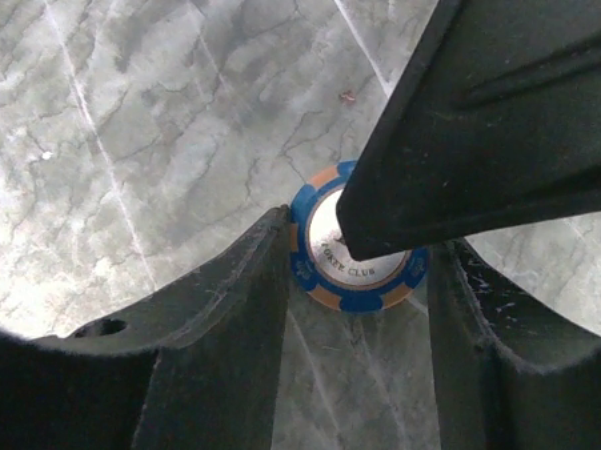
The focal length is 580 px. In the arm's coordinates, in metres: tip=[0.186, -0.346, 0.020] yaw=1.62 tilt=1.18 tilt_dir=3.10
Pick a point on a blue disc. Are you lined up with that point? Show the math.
Blue disc: pixel (353, 286)
Spot straight below the gripper: (362, 225)
Error right in the image ≈ -0.002 m
Error up in the image ≈ -0.015 m
Image right, in the arm's axes = (cos(yaw), sin(yaw)) = (cos(1.62), sin(1.62)) = (-0.049, 0.999)
Image up, in the arm's axes = (-sin(yaw), cos(yaw)) = (-0.999, -0.049)
Move = error right · image right + error up · image up = -0.002 · (-0.049, 0.999) + (-0.015) · (-0.999, -0.049) = (0.015, -0.001) m
Goal = tip + move = (0.186, -0.346) + (0.015, -0.001) = (0.201, -0.347) m
Distance to move = √(0.015² + (-0.001)²) = 0.015 m
Lined up (within 0.02 m)? 0.015 < 0.02, so yes
